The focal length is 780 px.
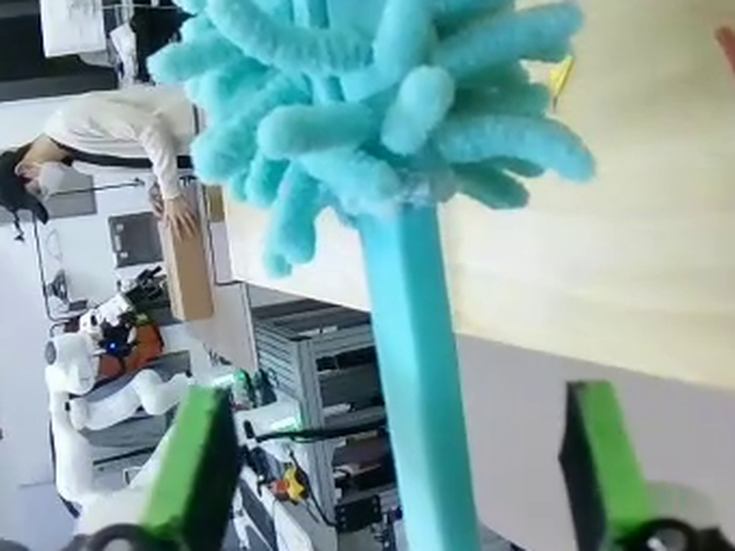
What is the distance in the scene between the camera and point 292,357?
7.722 feet

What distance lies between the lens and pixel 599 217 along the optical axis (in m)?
0.257

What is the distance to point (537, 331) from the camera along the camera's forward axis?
0.304 metres

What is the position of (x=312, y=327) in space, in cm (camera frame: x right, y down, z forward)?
(-19.0, 18.0, 268.9)

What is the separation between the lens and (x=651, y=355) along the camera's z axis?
245 millimetres

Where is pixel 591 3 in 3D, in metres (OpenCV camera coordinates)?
(0.074, -0.089, 0.239)

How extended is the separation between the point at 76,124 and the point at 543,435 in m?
1.932

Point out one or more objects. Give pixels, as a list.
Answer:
- handle (429, 413)

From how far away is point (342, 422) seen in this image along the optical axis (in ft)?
7.742

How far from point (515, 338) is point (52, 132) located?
7.653 ft

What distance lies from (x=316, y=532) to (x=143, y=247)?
4405 mm

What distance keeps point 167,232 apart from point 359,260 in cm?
221.5

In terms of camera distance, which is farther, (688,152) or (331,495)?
(331,495)

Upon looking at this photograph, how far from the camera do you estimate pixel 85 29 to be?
4758 mm

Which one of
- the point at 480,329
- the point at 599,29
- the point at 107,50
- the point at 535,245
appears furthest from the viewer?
the point at 107,50

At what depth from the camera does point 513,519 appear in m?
1.018

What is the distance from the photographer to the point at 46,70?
6008mm

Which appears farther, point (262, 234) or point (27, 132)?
point (27, 132)
